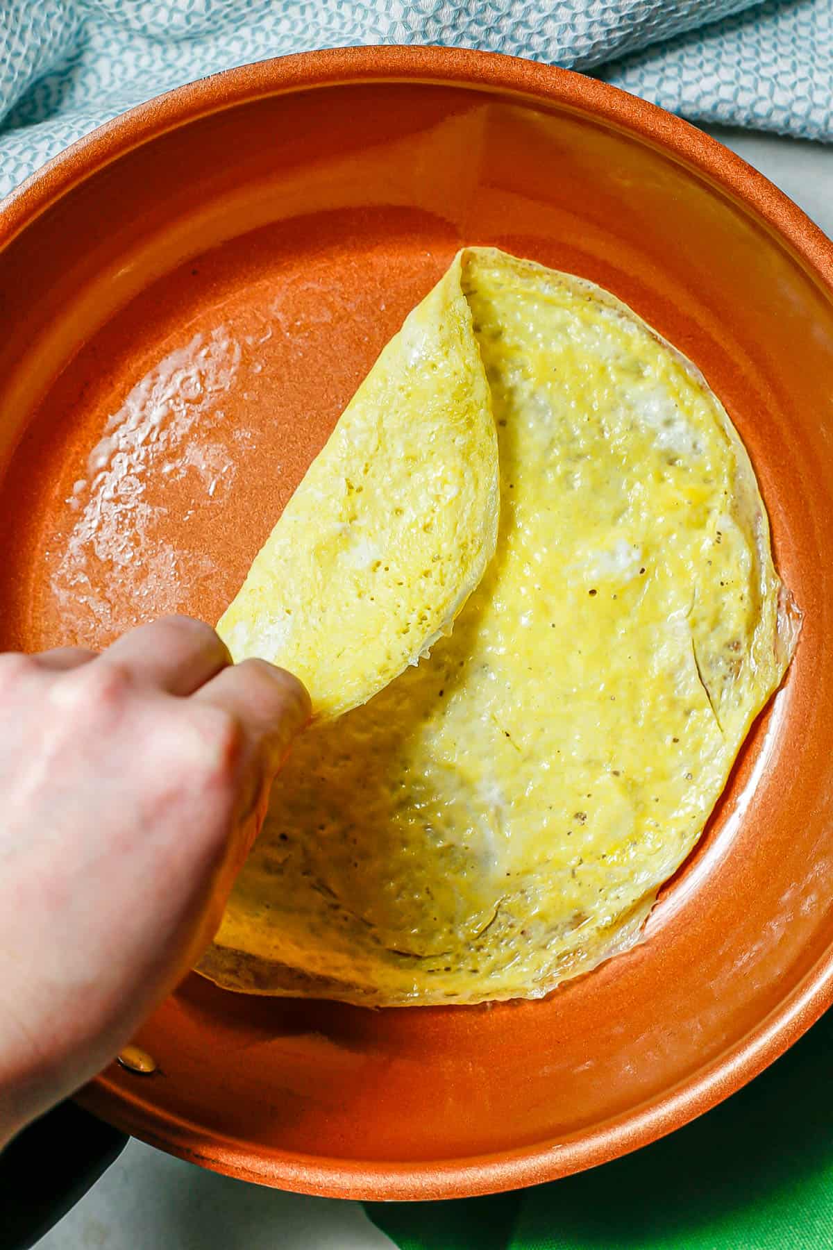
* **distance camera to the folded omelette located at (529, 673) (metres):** 0.342
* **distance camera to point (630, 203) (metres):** 0.363
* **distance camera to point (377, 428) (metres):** 0.330
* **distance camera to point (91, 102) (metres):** 0.398
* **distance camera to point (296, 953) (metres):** 0.342
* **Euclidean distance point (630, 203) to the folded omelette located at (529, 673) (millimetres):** 121
